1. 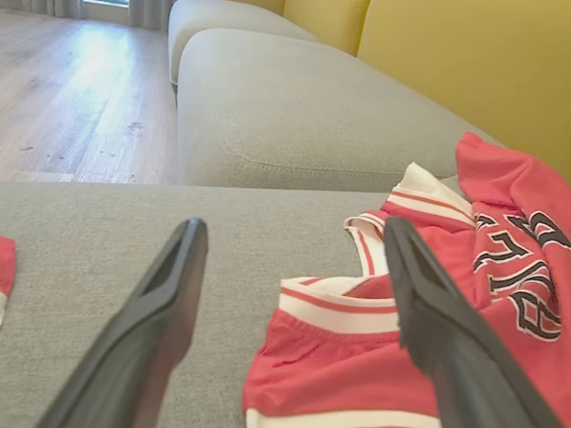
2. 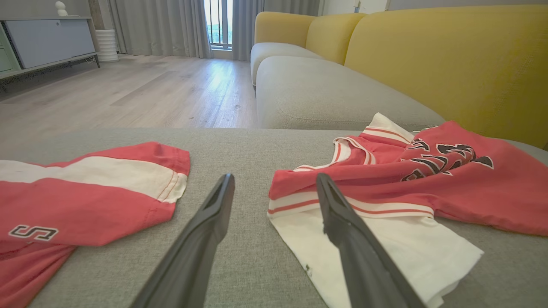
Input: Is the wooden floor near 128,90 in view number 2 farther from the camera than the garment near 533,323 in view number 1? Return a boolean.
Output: true
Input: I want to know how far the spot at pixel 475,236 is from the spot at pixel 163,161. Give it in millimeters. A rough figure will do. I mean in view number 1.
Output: 1119 mm
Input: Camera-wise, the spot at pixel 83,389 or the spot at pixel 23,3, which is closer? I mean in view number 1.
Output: the spot at pixel 83,389
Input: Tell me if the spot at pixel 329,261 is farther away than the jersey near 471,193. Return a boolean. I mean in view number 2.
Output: false
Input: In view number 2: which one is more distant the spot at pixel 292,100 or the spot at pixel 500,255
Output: the spot at pixel 292,100
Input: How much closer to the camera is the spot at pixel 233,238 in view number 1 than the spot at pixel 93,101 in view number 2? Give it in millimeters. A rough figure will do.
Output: 1091 mm
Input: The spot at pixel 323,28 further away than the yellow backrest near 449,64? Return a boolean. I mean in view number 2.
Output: true
